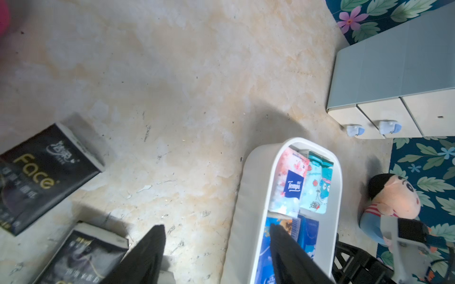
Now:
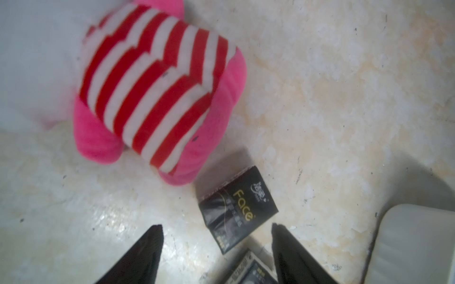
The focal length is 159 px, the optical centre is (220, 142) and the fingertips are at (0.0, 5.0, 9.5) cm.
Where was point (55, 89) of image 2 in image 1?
out of view
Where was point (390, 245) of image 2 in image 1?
[246, 182]
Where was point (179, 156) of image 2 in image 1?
out of view
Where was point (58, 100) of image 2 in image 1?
out of view
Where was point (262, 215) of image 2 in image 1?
[70, 179]
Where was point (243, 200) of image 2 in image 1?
[34, 165]
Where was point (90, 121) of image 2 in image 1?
out of view
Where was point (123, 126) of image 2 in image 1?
out of view
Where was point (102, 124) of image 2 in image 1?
out of view
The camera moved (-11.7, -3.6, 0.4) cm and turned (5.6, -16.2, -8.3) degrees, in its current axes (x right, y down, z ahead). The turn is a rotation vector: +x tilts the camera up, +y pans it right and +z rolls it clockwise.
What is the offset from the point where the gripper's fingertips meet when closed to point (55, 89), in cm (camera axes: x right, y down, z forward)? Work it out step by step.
In image 1: out of view, so can't triangulate
Depth by eye ≈ 7.7 cm
Right of the camera ≈ -8.0 cm
Down from the camera ≈ -2.4 cm
Offset = (right, down, depth) - fingertips = (-8.0, -2.4, 7.7) - (0.0, 5.0, 9.5) = (-8.0, -7.4, -1.8) cm
Between the fingers? no
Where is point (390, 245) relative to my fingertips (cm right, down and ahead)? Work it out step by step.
In image 1: (246, 182)
Lens distortion: small
Without the rotation = (246, 182) rotated by (-5.6, 16.2, 8.3) degrees = (289, 211)
Disparity in x = 289 - 390 = -101 px
Pixels from centre = 289 - 220 = 69 px
Depth = (focal length * move right - pixels from centre * move ahead) / disparity = (159 * (-11.7) - 69 * 0.4) / (-101) = (-1860.3 - 27.6) / (-101) = -1887.9 / (-101) = 18.7 cm
Right of the camera ≈ 20.1 cm
Down from the camera ≈ 11.3 cm
Offset = (right, down, depth) - fingertips = (20.1, 11.3, 18.7) - (0.0, 5.0, 9.5) = (20.1, 6.3, 9.2) cm
Between the fingers? no
